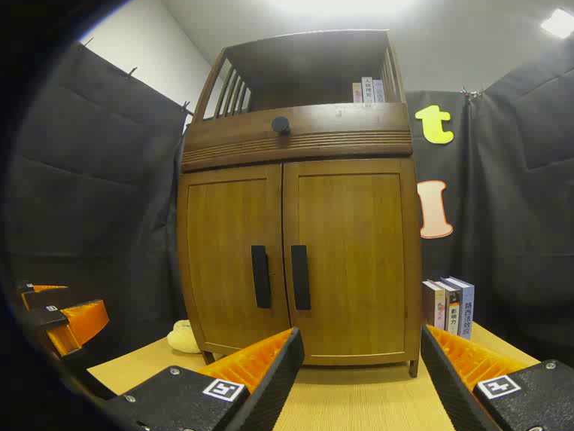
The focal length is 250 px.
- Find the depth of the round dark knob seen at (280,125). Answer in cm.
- 47.2 centimetres
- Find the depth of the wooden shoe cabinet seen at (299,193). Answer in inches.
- 18.8 inches
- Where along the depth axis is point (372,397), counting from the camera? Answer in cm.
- 39.0 centimetres
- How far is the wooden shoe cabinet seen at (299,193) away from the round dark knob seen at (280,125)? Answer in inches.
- 6.5 inches
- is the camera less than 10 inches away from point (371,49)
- no
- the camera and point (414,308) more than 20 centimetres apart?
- yes
